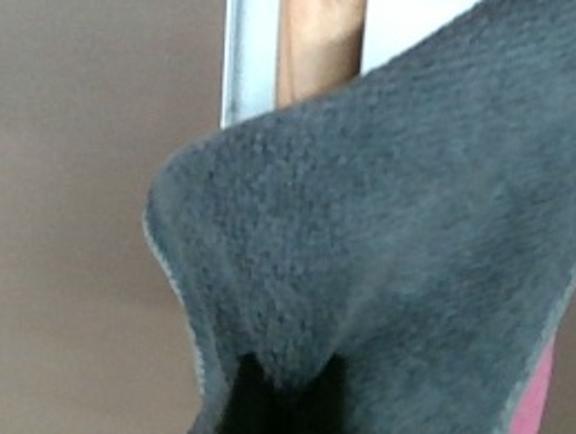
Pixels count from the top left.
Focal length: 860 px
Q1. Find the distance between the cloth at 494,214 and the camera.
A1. 159 mm

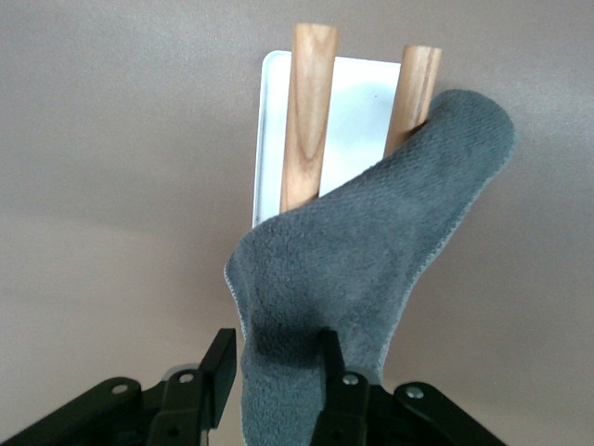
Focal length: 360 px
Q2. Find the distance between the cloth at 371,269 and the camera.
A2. 167 mm

